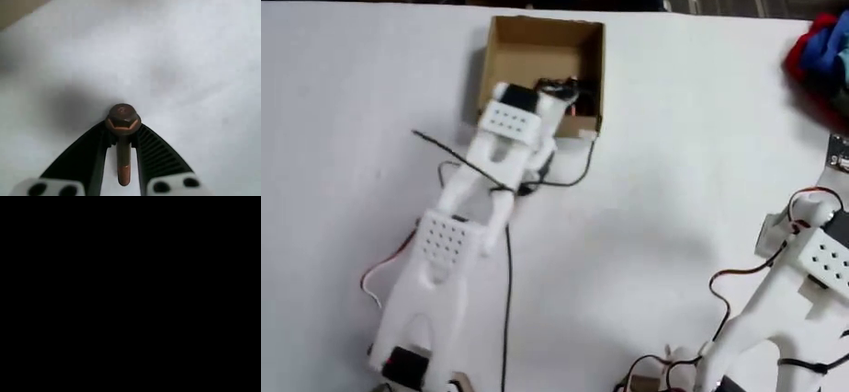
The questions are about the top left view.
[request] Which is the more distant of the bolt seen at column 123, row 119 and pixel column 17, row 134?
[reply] That's pixel column 17, row 134.
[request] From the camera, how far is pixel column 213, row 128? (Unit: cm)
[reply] Approximately 13.2 cm.
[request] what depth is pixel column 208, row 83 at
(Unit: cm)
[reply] It's 11.3 cm away.
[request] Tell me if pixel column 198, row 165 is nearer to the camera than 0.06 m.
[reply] Nope
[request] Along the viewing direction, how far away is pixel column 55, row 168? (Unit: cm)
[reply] It's 8.6 cm away.
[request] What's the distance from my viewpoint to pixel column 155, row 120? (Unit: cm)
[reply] It's about 12.8 cm away.
